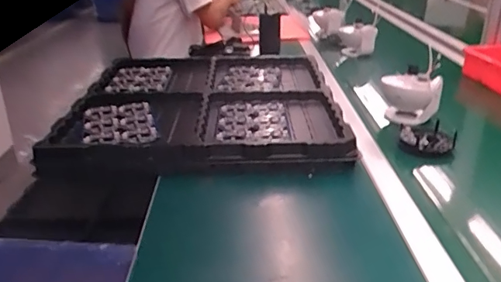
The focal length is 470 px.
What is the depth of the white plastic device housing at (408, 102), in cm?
98.3
